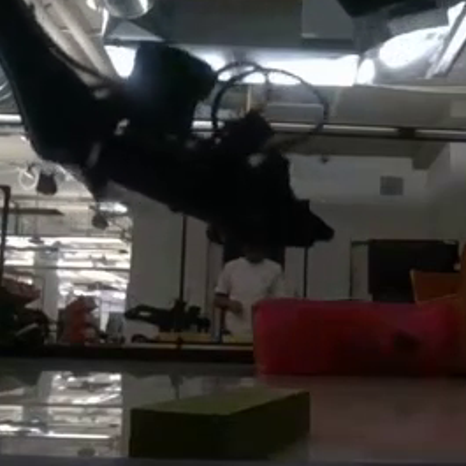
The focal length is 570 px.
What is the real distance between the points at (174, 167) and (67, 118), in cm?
9.4
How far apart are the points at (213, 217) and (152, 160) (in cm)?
7.2
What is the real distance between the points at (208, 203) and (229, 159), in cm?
4.3
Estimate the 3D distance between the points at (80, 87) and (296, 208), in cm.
20.4
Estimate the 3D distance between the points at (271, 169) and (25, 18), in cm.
23.6
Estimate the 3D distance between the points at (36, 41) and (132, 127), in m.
0.099
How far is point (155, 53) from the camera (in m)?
0.508
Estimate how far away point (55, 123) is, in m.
0.451
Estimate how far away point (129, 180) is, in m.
0.494
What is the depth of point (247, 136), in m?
0.519
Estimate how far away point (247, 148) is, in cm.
51.8
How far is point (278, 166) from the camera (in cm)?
45.6
